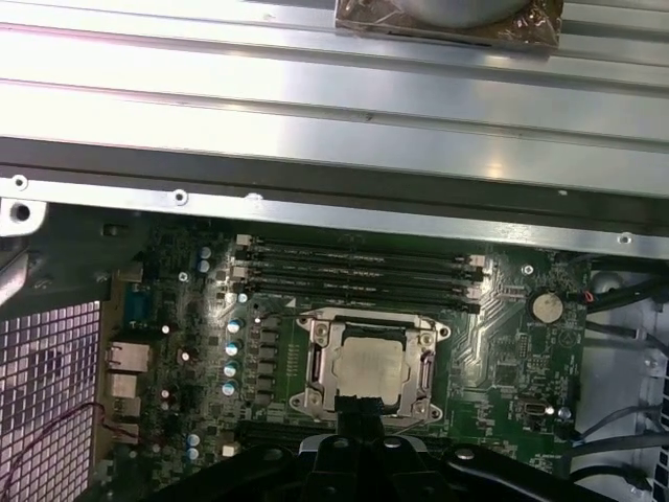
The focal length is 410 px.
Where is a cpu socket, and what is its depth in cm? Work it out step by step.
Position in the image: (366, 352)
Endpoints: (307, 362), (432, 372)
Size in the image = sqrt((432 - 307)**2 + (372 - 362)**2) = 125 px
Actual size ~ 8.4 cm
Distance from the camera = focal length * actual size / size in the image = 410 * 8.4 / 125 = 27.6 cm
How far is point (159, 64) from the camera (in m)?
0.30
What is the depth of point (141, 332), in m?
0.27
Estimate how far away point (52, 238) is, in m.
0.15
